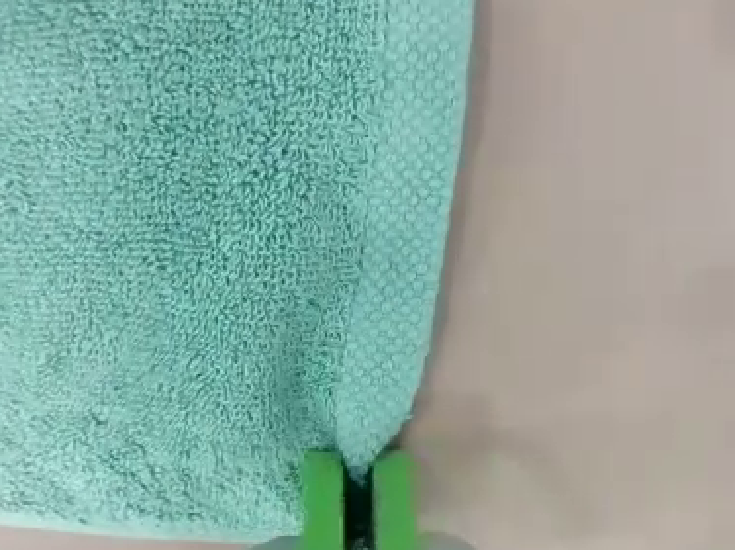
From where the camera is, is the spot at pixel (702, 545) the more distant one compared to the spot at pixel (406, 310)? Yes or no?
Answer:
Yes
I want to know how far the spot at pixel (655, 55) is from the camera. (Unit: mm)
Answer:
130 mm
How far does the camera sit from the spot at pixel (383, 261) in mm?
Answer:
131 mm
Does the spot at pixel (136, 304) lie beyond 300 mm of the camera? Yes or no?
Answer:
No
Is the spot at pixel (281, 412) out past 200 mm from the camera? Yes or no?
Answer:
No
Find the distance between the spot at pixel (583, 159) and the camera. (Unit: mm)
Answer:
136 mm
